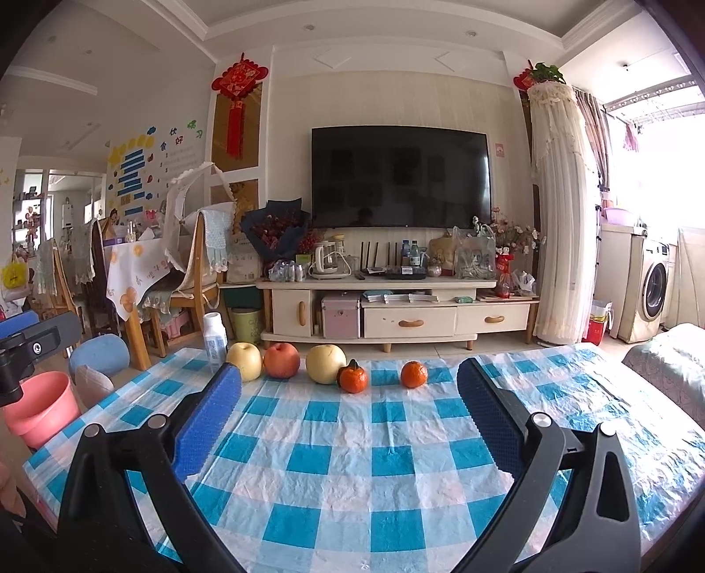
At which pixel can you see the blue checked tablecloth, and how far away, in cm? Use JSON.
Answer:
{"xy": [379, 459], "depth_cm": 31.3}

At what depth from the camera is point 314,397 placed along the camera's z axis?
0.467m

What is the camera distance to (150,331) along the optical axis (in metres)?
1.497

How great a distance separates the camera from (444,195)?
164.3 centimetres

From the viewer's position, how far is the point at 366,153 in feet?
5.309

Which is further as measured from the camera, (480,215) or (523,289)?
(480,215)

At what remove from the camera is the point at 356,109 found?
1.600 metres

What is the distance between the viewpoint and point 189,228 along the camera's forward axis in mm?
1526

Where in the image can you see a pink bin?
[42, 408]

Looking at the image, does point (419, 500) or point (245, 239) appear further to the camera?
point (245, 239)

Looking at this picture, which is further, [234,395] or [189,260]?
[189,260]

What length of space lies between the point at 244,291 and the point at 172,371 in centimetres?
119.3

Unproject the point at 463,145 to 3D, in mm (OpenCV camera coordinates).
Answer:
(789, -973, 1551)

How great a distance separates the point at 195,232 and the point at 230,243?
1.246 feet

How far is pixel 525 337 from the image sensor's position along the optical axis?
1.569 m

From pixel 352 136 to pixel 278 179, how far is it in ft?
1.926

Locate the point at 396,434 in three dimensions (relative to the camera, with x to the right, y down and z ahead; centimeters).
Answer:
(7.2, 22.1, 35.9)

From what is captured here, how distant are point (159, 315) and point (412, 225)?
1.798m

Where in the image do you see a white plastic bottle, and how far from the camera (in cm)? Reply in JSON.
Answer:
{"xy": [215, 338], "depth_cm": 50.5}

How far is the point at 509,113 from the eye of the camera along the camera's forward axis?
58.29 inches
